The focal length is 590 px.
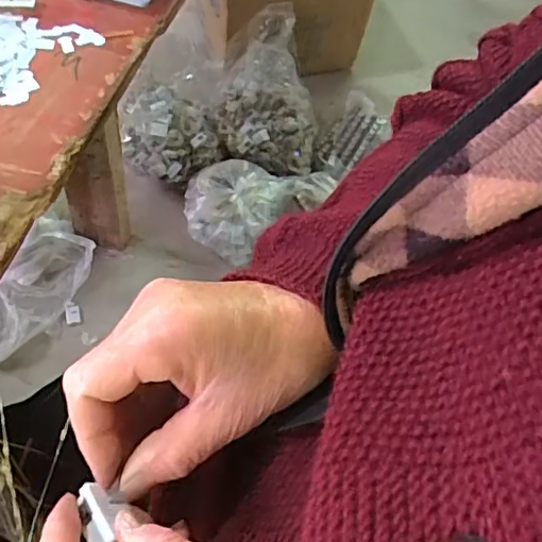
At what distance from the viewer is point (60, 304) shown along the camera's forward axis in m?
0.855

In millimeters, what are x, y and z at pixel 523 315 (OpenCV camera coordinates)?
(68, 11, 173)

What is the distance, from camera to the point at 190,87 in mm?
958

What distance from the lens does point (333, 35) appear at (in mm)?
1163

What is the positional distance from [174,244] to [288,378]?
67.4cm

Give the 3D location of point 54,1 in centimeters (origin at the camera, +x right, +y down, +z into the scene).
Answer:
(-15.2, -19.0, 38.9)

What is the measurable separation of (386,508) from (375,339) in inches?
2.07

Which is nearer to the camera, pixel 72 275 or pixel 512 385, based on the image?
pixel 512 385

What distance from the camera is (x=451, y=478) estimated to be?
18.0 cm

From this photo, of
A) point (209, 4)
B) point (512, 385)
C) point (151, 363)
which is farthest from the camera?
point (209, 4)

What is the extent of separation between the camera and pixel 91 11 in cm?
38.6

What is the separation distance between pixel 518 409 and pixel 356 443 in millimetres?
50

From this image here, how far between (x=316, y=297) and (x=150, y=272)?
0.651m

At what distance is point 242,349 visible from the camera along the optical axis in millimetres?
242

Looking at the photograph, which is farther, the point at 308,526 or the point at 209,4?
the point at 209,4

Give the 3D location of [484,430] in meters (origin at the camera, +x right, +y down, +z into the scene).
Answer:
(0.057, 0.043, 0.175)

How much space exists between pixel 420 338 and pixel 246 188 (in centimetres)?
71.8

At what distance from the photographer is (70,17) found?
382mm

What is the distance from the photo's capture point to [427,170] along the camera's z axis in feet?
0.599

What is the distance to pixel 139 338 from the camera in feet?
0.754

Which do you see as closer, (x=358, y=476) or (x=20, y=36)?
(x=358, y=476)

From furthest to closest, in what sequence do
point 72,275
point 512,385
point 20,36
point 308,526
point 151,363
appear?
point 72,275 > point 20,36 > point 151,363 > point 308,526 > point 512,385

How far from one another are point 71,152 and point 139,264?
57.8 centimetres
